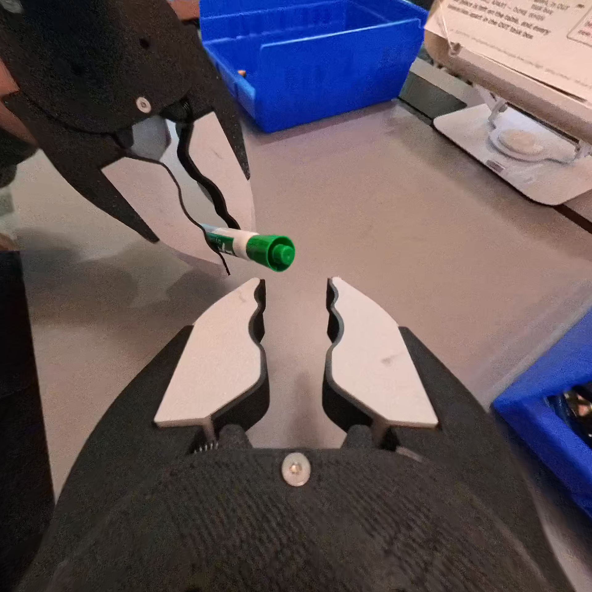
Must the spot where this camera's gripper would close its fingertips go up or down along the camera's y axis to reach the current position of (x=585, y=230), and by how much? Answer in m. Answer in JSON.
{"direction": "up", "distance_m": 0.073}

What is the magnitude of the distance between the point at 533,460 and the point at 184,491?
0.261 metres

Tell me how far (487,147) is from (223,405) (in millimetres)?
507

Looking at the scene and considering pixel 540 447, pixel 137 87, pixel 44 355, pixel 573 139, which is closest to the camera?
pixel 137 87

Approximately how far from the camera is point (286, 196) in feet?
1.040

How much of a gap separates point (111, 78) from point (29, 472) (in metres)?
0.284

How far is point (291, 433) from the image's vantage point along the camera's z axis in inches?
7.54

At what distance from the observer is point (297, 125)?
1.291 ft

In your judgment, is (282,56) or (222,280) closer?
(222,280)

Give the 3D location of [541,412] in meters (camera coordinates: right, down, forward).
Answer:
(0.154, 0.073, 0.156)

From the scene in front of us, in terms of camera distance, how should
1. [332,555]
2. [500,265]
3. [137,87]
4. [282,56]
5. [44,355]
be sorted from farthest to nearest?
[282,56] → [500,265] → [44,355] → [137,87] → [332,555]

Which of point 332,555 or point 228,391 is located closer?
point 332,555

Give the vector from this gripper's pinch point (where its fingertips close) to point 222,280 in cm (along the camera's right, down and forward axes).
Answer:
(-7.5, -0.8, 10.9)

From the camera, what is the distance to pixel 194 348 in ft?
0.272

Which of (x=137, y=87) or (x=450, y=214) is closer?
(x=137, y=87)

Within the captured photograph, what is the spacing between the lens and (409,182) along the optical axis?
339 millimetres

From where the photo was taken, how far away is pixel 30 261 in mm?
255

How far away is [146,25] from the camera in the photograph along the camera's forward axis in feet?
0.353

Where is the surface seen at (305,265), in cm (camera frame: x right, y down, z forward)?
(1.0, -3.2, 26.7)

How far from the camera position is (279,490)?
0.047m

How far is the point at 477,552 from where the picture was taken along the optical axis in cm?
4.0

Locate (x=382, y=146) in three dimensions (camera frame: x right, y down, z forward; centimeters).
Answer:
(13.0, -22.7, 37.6)

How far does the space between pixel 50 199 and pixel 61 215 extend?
3.6 cm

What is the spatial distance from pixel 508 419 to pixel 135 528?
22.3 centimetres

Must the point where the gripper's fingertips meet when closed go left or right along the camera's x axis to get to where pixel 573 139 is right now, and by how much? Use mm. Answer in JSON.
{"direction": "right", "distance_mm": 454}

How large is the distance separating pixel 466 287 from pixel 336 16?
0.561 m

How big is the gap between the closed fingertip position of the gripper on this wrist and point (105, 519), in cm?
11.6
